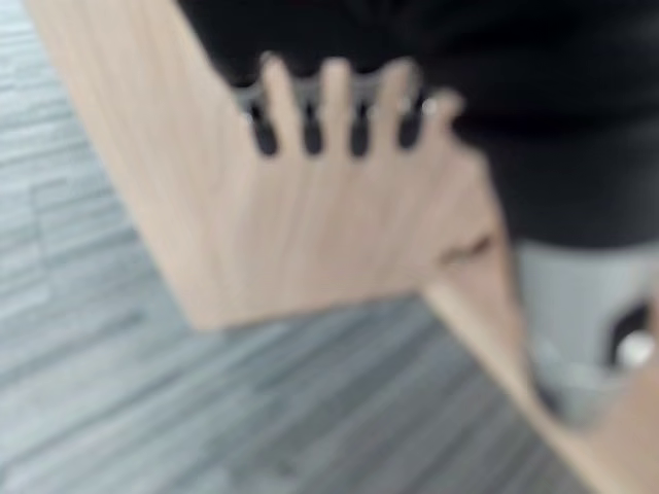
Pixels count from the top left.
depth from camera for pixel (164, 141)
Maybe 9.1 in.
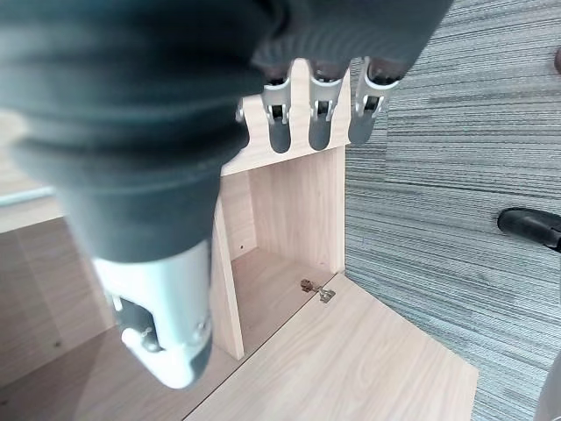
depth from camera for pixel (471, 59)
Maybe 21.3 in.
